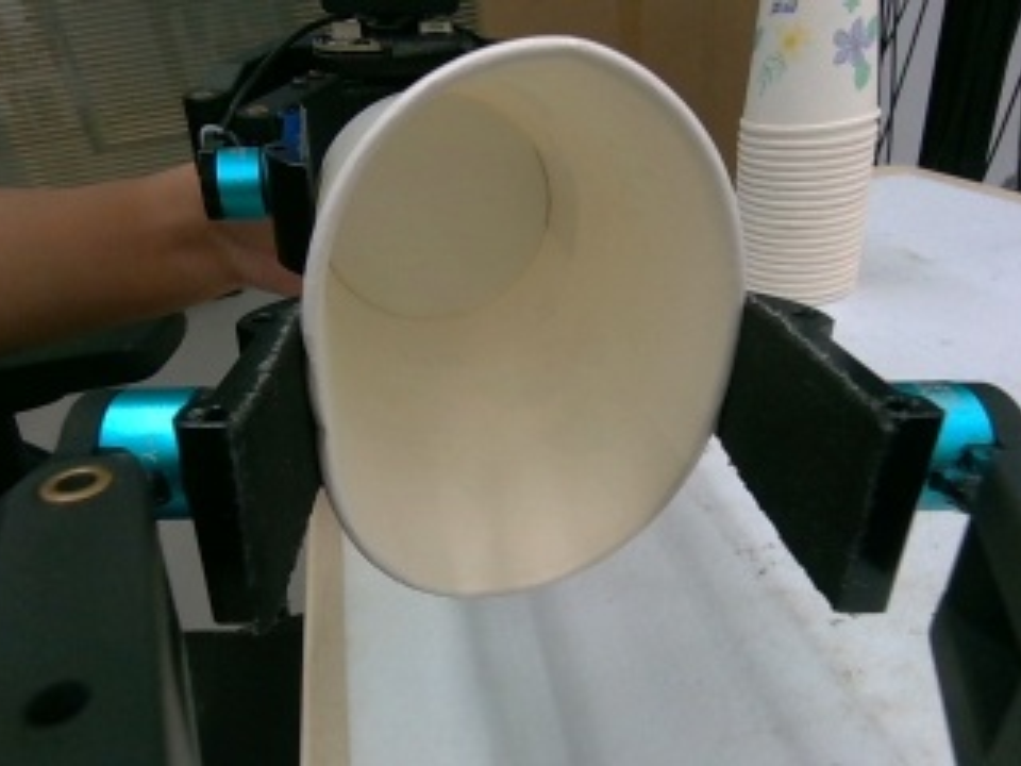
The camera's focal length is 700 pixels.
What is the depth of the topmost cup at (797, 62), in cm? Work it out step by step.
Actual span: about 5.9 cm
Edges: (754, 62), (875, 62)
Apparent span = 875 - 754 = 121 px
Depth = focal length * actual span / apparent span = 700 * 5.9 / 121 = 34.1 cm
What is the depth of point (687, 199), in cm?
10.4
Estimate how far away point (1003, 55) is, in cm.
109.8
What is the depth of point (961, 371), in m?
0.325
